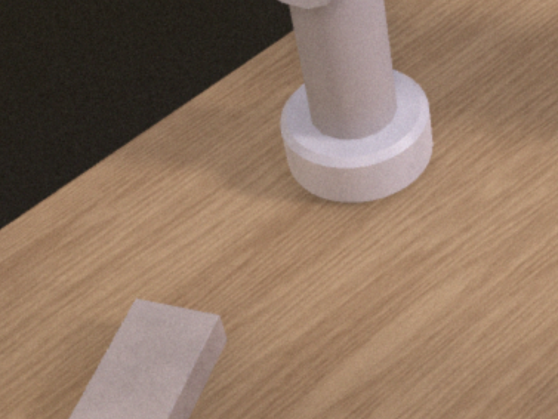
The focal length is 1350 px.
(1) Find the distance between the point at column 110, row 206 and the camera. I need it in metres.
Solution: Roughly 0.783 m.
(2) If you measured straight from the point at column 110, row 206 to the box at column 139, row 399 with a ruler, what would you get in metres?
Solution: I'd say 0.160 m.
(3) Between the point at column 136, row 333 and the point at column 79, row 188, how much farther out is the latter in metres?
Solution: Approximately 0.112 m.
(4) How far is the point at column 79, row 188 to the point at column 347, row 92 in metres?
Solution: Roughly 0.180 m.
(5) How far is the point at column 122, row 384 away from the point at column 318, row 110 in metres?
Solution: 0.183 m
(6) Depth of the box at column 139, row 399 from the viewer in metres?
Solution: The box at column 139, row 399 sits about 0.657 m away.
